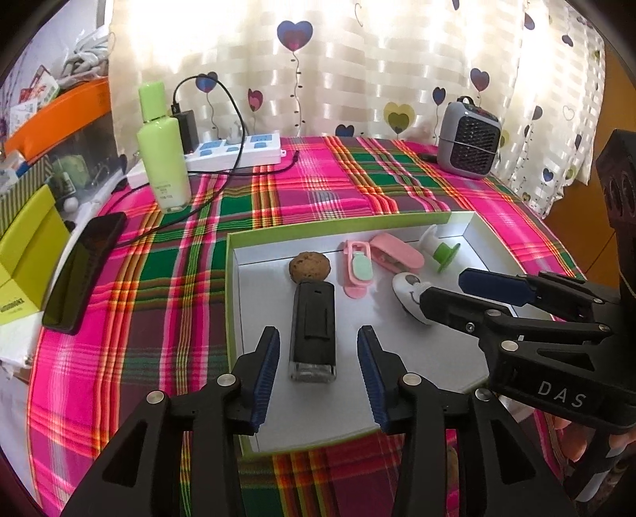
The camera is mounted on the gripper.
As a shutter curtain closes across the frame starting from the left, which is hidden last, the power strip or the pink clip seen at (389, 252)? The pink clip.
If the pink clip is towed to the left on screen, is it being pulled toward the power strip? Yes.
Which would a lidar pulse from the camera bounce back from sooner: the pink clip or the power strip? The pink clip.
Scanning this photo from top to bottom, which of the pink clip or the power strip do you reach last? The pink clip.
